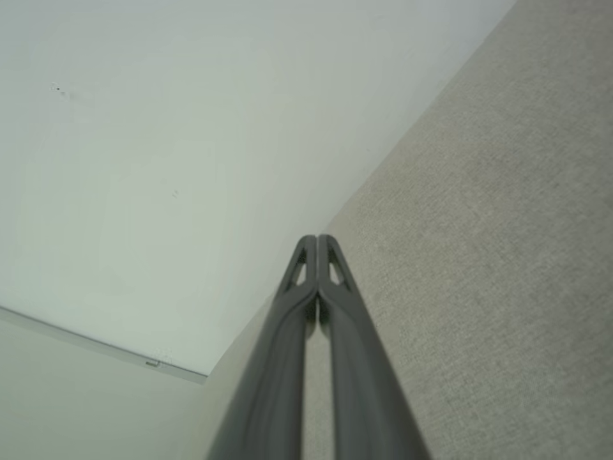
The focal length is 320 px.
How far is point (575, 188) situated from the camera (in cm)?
16.5

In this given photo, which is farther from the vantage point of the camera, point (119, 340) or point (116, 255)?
point (119, 340)

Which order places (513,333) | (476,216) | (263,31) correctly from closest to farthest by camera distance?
(513,333) < (476,216) < (263,31)

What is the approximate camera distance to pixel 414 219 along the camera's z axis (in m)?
0.28

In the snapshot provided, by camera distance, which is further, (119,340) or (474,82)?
(119,340)

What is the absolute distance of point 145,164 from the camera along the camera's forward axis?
641mm

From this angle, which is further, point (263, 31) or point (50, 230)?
point (50, 230)

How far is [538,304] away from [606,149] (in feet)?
0.30

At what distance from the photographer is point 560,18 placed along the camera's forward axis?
240 mm

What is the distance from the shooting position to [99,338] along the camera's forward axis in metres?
0.95

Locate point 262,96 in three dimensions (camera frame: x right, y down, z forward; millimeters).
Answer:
(-81, -244, 571)

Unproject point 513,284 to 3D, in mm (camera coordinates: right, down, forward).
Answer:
(116, 31, 172)

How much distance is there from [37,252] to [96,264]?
139 millimetres

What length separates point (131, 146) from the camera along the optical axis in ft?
2.03

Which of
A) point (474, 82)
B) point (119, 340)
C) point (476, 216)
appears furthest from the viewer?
point (119, 340)

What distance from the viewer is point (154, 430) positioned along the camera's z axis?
0.95 m

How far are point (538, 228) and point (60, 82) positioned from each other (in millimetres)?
737

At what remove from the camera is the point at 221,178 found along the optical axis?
65.9 centimetres

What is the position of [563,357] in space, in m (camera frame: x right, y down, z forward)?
(0.118, 0.059, 0.138)

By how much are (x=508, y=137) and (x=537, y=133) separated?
23 mm

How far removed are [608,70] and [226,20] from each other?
0.52 metres

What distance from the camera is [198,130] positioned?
60.3 centimetres

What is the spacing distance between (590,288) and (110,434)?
3.772ft
